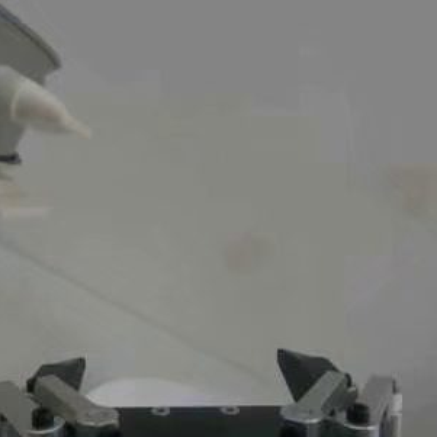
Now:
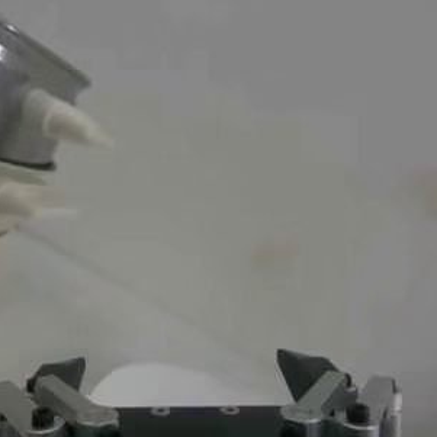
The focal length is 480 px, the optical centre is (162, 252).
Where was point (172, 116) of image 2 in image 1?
[139, 111]
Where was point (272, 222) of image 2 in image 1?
[245, 222]
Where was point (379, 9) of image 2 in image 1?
[352, 3]
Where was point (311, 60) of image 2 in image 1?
[284, 54]
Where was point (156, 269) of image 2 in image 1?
[124, 272]
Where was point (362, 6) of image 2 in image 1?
[334, 0]
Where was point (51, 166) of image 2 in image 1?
[15, 159]
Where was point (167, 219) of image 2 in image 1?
[136, 220]
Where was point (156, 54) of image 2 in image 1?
[122, 44]
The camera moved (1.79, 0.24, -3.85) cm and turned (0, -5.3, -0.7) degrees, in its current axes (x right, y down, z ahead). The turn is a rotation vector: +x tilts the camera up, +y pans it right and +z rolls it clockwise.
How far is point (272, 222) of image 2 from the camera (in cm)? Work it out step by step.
Match in image 1: (245, 222)
Lens distortion: small
Without the rotation = (245, 222) rotated by (0, 5.3, 0.7) degrees = (292, 223)
Parallax in x = 292 - 272 = 20 px
Pixels from centre = 292 - 162 = 130 px
Depth = (focal length * move right - pixels from centre * move ahead) / parallax = (480 * 1.79 - 130 * (-3.85)) / 20 = (859.2 - (-500.5)) / 20 = 1359.7 / 20 = 68.0 cm
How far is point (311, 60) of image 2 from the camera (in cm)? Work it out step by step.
Match in image 1: (284, 54)
Lens distortion: small
Without the rotation = (284, 54) rotated by (0, 5.3, 0.7) degrees = (335, 50)
Parallax in x = 335 - 311 = 24 px
Pixels from centre = 335 - 162 = 173 px
Depth = (focal length * move right - pixels from centre * move ahead) / parallax = (480 * 1.79 - 173 * (-3.85)) / 24 = (859.2 - (-666.05)) / 24 = 1525.25 / 24 = 63.6 cm
